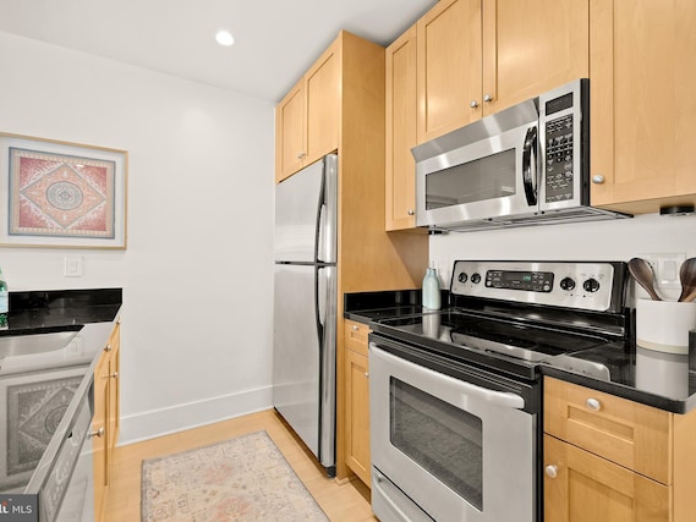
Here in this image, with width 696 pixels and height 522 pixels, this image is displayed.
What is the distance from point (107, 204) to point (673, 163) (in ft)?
8.76

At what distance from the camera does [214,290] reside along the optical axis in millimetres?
2571

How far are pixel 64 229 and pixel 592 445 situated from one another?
2635 mm

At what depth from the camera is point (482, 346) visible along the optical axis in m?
1.20

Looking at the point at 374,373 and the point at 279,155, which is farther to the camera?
the point at 279,155

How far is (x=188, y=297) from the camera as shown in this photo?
248cm

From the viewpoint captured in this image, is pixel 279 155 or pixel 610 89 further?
pixel 279 155

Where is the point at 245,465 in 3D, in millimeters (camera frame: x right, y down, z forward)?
(-582, 1157, 2032)

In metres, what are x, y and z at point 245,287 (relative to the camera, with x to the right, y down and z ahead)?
(-0.77, 0.20, 2.69)

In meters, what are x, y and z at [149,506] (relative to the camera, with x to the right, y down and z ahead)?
(-0.94, 1.16, 1.69)

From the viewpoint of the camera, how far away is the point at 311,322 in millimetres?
2060

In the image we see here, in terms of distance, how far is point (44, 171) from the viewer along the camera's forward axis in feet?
6.67

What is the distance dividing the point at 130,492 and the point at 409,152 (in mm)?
2234

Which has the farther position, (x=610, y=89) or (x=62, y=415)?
(x=610, y=89)

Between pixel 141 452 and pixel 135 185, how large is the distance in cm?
166

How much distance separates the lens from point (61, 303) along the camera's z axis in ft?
6.70

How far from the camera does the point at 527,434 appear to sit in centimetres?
100

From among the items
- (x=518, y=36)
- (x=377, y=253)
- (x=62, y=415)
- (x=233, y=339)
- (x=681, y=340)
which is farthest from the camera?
(x=233, y=339)

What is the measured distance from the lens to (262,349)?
2.76 meters

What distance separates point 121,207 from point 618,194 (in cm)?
252

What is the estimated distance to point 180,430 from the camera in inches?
95.7

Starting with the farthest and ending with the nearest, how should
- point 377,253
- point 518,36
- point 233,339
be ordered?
point 233,339, point 377,253, point 518,36

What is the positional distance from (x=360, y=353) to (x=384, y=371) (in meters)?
0.29
